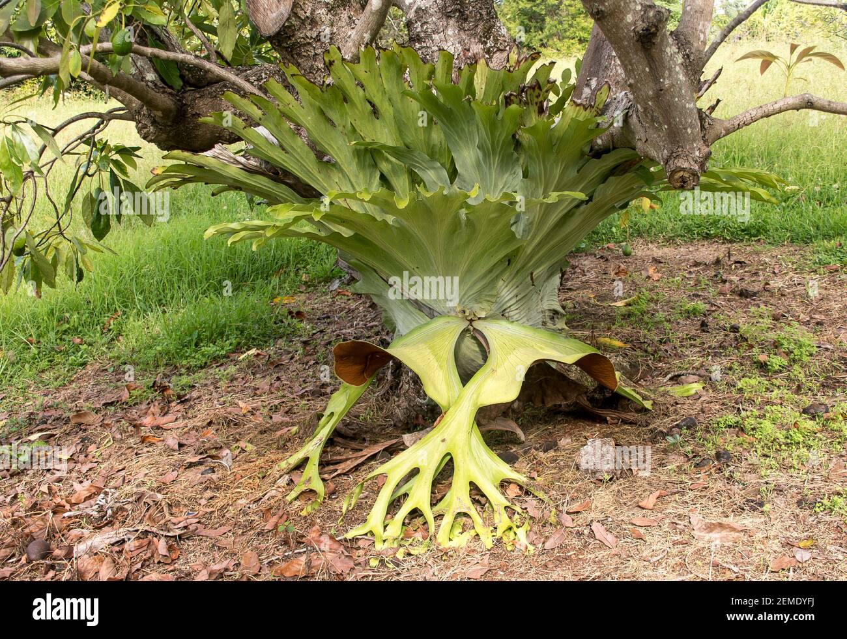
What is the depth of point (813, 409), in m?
3.057
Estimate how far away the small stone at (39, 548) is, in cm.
277.1
